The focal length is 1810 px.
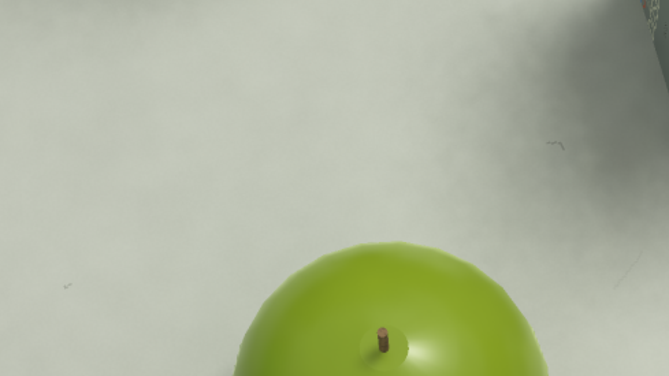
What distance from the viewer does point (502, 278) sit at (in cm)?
52.7

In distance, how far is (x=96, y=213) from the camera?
544 mm

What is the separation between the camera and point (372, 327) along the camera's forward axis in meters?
0.440

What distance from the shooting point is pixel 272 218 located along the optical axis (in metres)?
0.540

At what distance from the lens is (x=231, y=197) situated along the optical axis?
21.42 inches

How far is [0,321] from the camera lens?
531 millimetres
